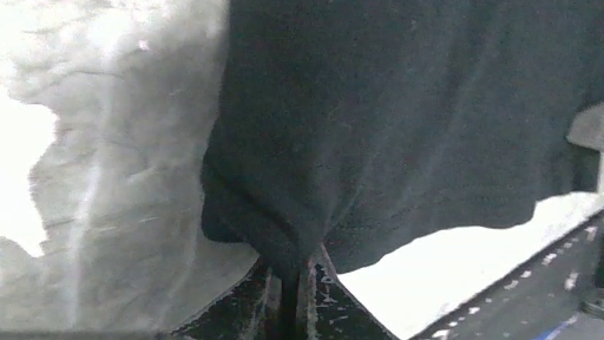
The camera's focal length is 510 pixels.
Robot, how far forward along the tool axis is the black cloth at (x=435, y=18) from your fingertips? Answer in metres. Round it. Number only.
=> 0.05
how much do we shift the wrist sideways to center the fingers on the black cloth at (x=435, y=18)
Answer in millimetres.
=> 40 right
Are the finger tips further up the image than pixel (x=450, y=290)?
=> yes
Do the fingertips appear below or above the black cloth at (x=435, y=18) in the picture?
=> below
